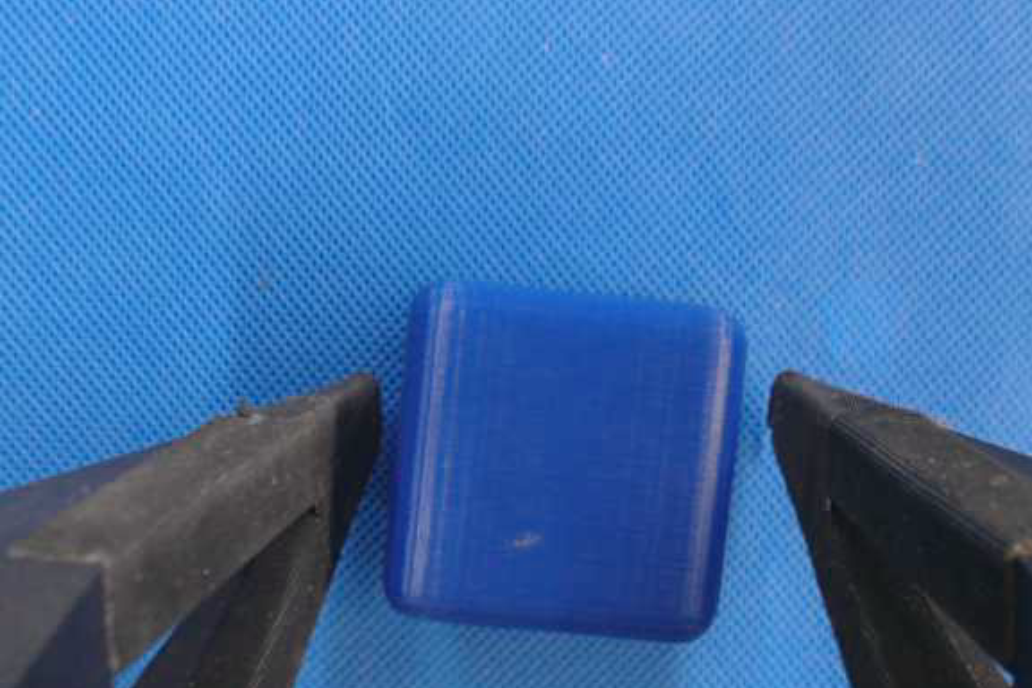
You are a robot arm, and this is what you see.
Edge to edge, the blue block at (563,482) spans 4.2 centimeters.
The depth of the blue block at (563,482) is 14.4 centimeters.
